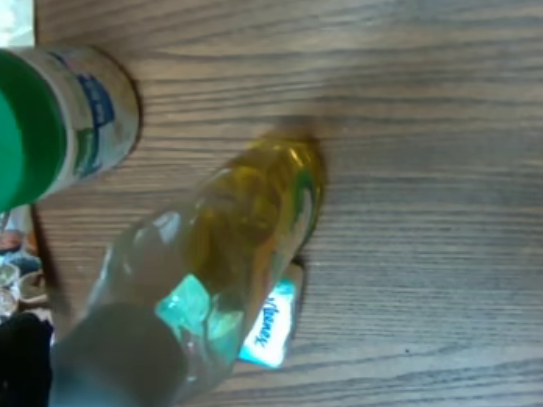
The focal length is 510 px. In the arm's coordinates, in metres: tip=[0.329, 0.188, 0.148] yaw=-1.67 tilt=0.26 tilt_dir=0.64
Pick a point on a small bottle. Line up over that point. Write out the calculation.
Small bottle: at (7, 122)
Going straight down, the gripper lands at: (376, 156)
Error right in the image ≈ -0.129 m
Error up in the image ≈ 0.025 m
Image right, in the arm's axes = (cos(yaw), sin(yaw)) = (cos(-1.67), sin(-1.67)) = (-0.099, -0.995)
Image up, in the arm's axes = (-sin(yaw), cos(yaw)) = (0.995, -0.099)
Move = error right · image right + error up · image up = -0.129 · (-0.099, -0.995) + 0.025 · (0.995, -0.099) = (0.038, 0.126) m
Goal = tip + move = (0.329, 0.188) + (0.038, 0.126) = (0.367, 0.314) m
Length of the move = √(0.038² + 0.126²) = 0.132 m
Lined up before moving (within 0.02 m)? 0.132 ≥ 0.02, so no
